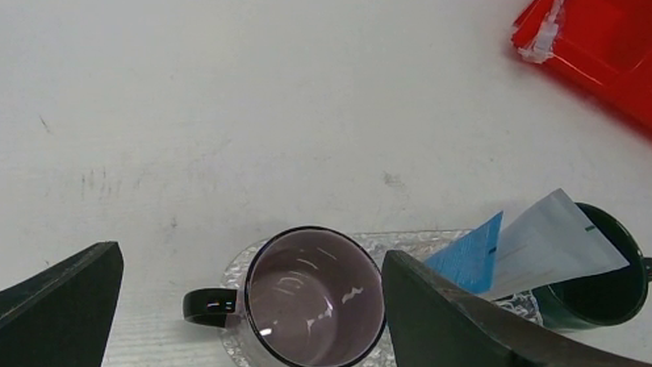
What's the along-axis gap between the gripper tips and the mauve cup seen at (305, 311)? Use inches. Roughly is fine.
4 in.
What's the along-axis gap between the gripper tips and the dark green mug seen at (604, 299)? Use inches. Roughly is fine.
4 in.
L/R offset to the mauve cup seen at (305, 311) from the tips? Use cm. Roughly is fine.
Right 3 cm.
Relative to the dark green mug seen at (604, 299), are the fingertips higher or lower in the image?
Higher.
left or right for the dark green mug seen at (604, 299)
Right.
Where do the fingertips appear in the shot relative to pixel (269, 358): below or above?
Above.
